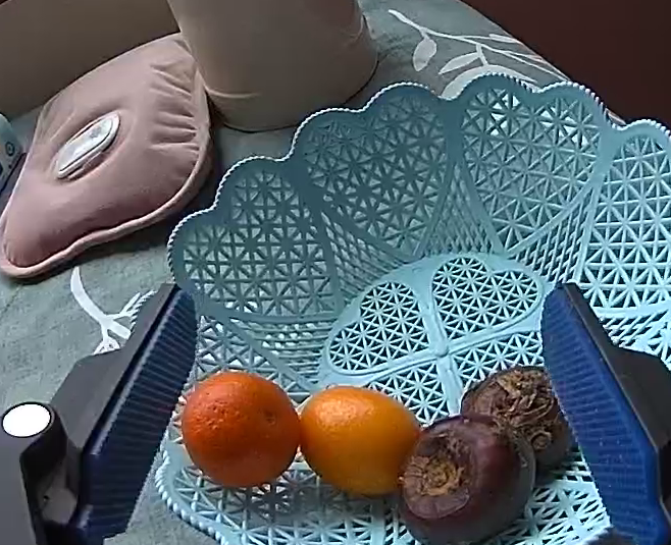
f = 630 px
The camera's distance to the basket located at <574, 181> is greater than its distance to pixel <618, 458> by 16.1 centimetres.
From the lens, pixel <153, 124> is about 36.9 centimetres away.
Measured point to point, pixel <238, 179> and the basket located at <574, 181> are 14.5 centimetres apart.
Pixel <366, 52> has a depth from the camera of 40.3 centimetres.
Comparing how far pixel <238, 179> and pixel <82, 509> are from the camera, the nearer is pixel <82, 509>.
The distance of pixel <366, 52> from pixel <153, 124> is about 15.1 centimetres.
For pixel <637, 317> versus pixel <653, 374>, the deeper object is pixel <637, 317>.
